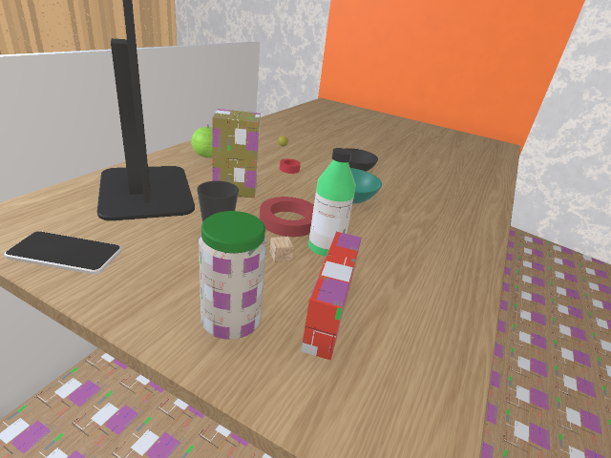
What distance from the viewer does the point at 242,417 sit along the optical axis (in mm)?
405

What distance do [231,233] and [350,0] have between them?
1431 mm

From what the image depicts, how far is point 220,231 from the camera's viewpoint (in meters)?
0.43

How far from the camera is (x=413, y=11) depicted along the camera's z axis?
143.2cm

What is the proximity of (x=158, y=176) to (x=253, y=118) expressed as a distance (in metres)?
0.25

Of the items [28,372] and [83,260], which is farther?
[28,372]

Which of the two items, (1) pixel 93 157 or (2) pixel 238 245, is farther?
(1) pixel 93 157

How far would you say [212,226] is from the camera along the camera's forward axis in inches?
17.20

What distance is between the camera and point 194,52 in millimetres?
1453

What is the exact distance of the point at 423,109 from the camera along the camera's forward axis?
1556 mm

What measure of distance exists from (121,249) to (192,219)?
0.14 m

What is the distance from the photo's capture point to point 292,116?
141.4 centimetres

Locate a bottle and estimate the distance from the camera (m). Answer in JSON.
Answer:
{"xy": [332, 202], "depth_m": 0.622}

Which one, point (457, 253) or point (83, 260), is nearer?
point (83, 260)

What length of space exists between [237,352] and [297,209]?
0.38 m

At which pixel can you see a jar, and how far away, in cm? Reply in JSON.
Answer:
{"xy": [231, 273], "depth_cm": 43.1}

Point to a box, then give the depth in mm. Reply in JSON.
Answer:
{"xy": [330, 296], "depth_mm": 452}

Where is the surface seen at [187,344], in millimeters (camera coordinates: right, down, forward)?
(-144, 142, 477)

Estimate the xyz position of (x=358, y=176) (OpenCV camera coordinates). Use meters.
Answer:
(0.125, -0.125, 0.918)

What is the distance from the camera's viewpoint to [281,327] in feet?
1.70
